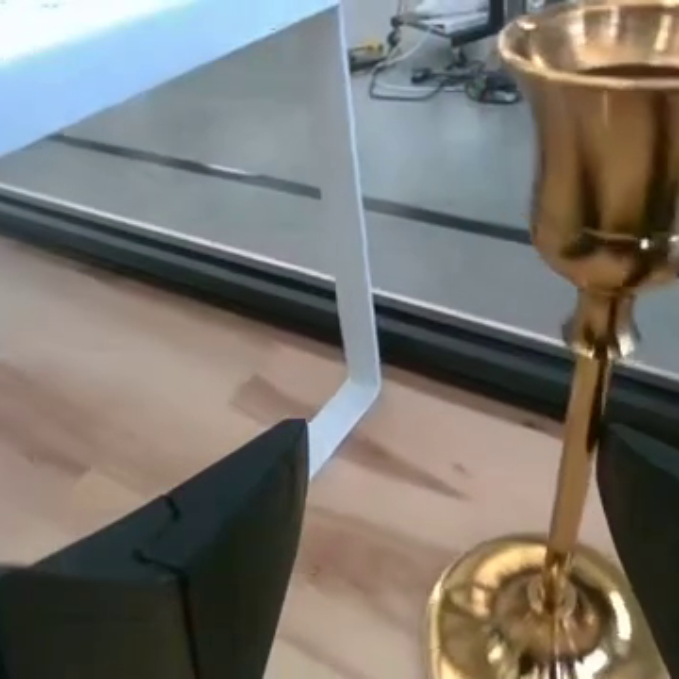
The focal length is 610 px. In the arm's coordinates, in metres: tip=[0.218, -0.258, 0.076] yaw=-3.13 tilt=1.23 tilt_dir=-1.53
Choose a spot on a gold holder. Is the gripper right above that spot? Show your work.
Gold holder: at (549, 591)
Where the gripper would land: (458, 651)
Offset right in the picture ≈ 0.023 m
Offset up in the picture ≈ 0.003 m
Picture right, in the arm's axes = (cos(yaw), sin(yaw)) = (cos(-3.13), sin(-3.13)) = (-1.000, -0.012)
Picture up, in the arm's axes = (-sin(yaw), cos(yaw)) = (0.012, -1.000)
Move = offset right × picture right + offset up × picture up = 0.023 × (-1.000, -0.012) + 0.003 × (0.012, -1.000) = (-0.023, -0.003) m
New position = tip + move = (0.218, -0.258) + (-0.023, -0.003) = (0.195, -0.261) m
Distance to move = √((-0.023)² + (-0.003)²) = 0.023 m
Lined up (within 0.02 m)? 0.023 ≥ 0.02, so no
